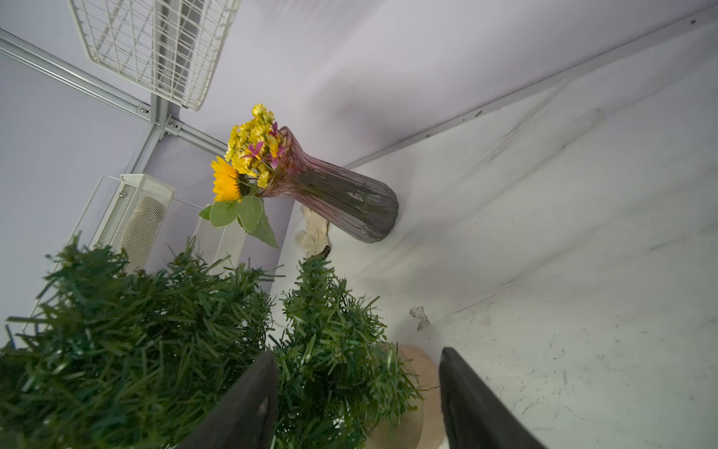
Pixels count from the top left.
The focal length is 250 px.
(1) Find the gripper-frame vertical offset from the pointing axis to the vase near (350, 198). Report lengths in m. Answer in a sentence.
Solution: For the arm to point straight at the vase near (350, 198), its up/down shift in the gripper frame is 0.059 m down.
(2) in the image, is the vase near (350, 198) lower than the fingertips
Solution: No.
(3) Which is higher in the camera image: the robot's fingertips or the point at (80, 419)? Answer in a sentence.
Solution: In the camera image, the robot's fingertips appear higher than the point at (80, 419).
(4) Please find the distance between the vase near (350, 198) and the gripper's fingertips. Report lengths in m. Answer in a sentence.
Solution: From the end effector fingertips to the vase near (350, 198) it is 0.303 m.
